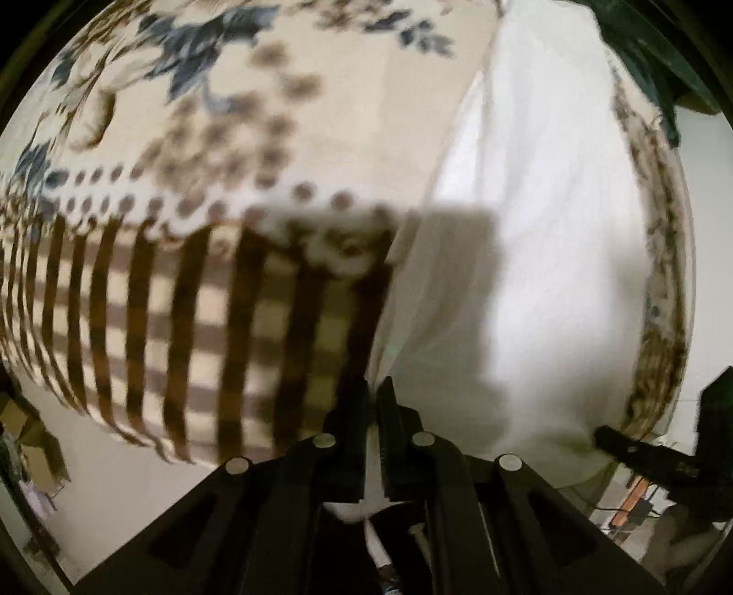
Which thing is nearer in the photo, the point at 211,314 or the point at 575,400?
the point at 211,314

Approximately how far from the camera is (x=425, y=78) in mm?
109

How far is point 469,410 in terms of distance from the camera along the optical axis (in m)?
0.121

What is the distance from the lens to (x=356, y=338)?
4.44 inches

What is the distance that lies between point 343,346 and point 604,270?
16.1 cm

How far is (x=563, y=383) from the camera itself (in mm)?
129

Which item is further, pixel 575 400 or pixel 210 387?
pixel 575 400

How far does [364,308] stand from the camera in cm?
11.3

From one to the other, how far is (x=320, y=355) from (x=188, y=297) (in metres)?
0.064

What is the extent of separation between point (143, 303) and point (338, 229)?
9.8 centimetres

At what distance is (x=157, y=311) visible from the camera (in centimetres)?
10.4

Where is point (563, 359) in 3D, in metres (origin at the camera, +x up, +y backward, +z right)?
(-0.025, -0.126, 0.108)

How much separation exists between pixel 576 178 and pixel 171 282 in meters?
0.223

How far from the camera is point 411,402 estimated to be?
0.117 metres

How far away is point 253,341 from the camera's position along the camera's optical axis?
0.108m

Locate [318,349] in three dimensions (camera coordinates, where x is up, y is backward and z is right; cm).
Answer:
(-1.5, -11.1, -1.9)
